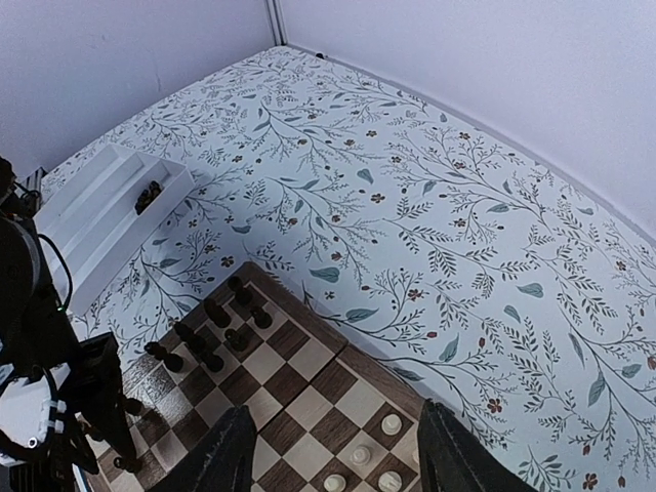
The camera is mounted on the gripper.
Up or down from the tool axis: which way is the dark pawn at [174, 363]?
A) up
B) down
B)
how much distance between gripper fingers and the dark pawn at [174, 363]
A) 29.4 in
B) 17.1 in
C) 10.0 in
C)
